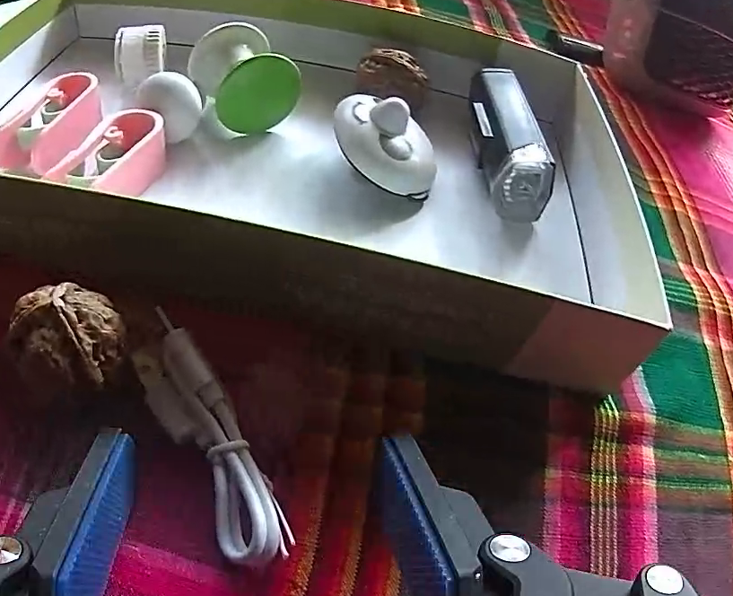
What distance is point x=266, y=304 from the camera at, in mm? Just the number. 140
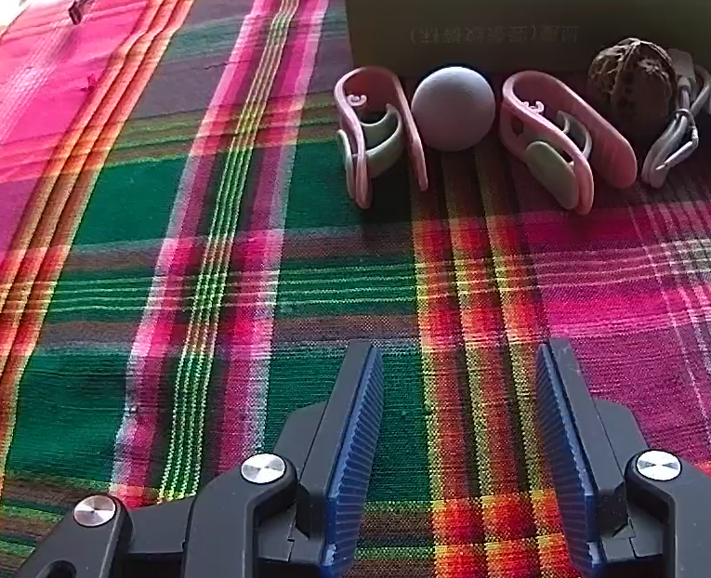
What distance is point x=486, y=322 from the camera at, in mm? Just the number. 136
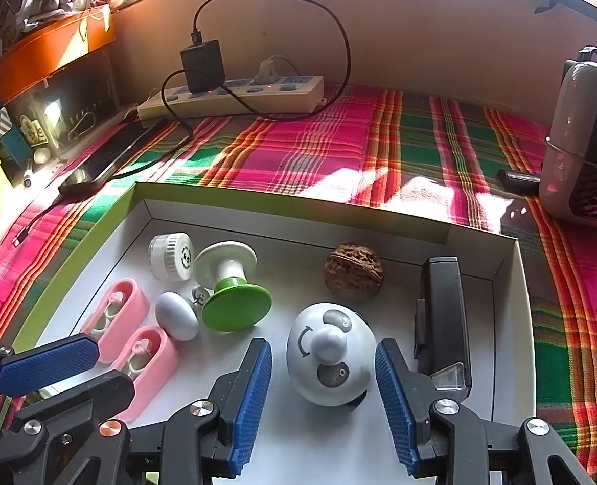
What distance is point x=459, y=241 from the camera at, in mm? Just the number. 146
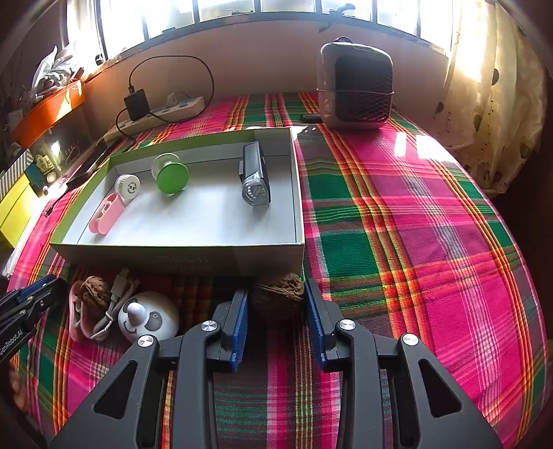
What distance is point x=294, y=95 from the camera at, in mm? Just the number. 416
